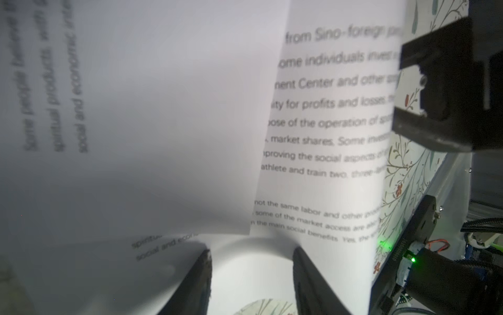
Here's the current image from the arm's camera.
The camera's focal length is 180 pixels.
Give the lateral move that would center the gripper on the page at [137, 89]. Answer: left: 4.0 centimetres
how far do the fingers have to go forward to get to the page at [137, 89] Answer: 0.5 centimetres
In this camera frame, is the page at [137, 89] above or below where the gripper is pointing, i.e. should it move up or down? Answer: up
